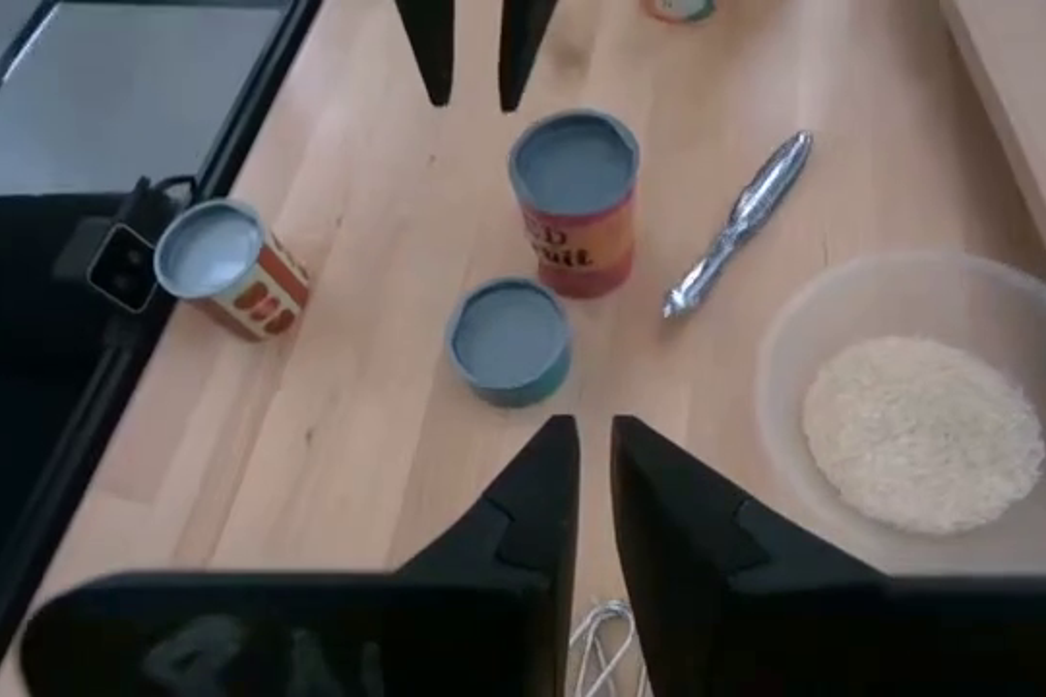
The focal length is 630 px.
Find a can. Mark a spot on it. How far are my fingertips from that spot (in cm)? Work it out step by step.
Where the fingertips would meet: pixel (596, 454), depth ≈ 10.9 cm
Can: pixel (225, 268), depth ≈ 34.6 cm
Forward = object depth − fingertip depth = 34.6 − 10.9 = 23.7 cm
Right of the fingertips ≈ -18.2 cm
Down from the fingertips ≈ -6.2 cm
Straight-line distance = √(forward² + right² + down²) = √(23.7² + (-18.2)² + (-6.2)²) = 30.5 cm
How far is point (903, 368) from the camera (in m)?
0.315
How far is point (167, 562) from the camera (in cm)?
33.5
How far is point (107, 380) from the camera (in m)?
0.381
